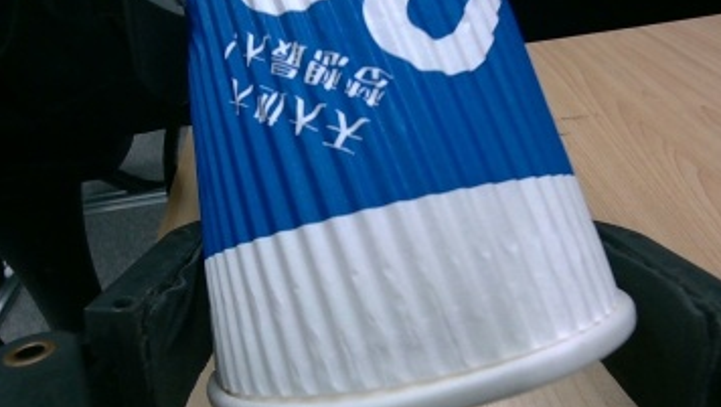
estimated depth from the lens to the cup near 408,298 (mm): 52
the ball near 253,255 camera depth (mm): no ball in this image
